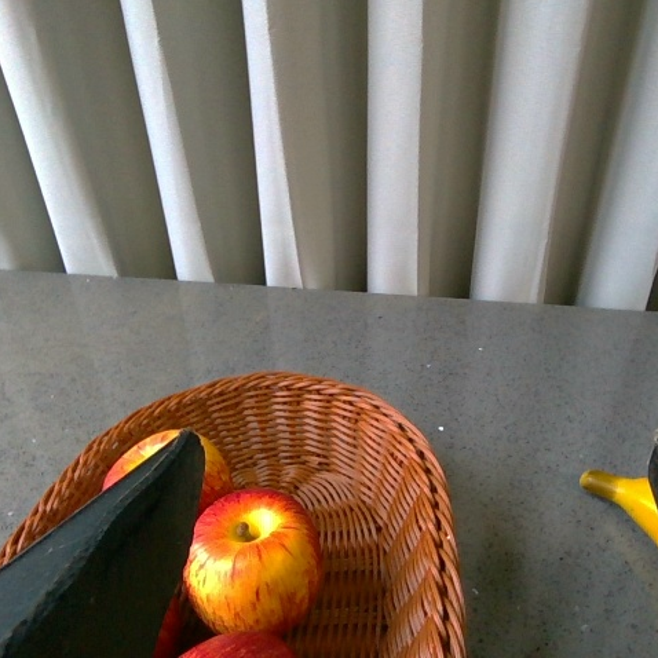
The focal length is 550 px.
Input: how much do we shift the wrist sideways to center the fingers on the banana at (633,493)
Give it in centimeters.
Output: right: 17.5
Input: Side offset from my fingertips to the apple at (253,567)? Give it in centimeters.
Output: left: 6.4
Input: How much reach is still needed along the approach axis to get level with the basket at (321,441)? Give it in centimeters.
Output: 23.6
Input: How much farther forward along the gripper's axis is the apple at (253,567) than the fingertips? Give it in centimeters.
Output: 9.2
Input: Right or left: which way to slide the gripper toward the basket at (321,441)?
Output: left
Input: Which way in the onboard image, up or down, gets the tool pointing at the apple at (253,567)?
Output: down
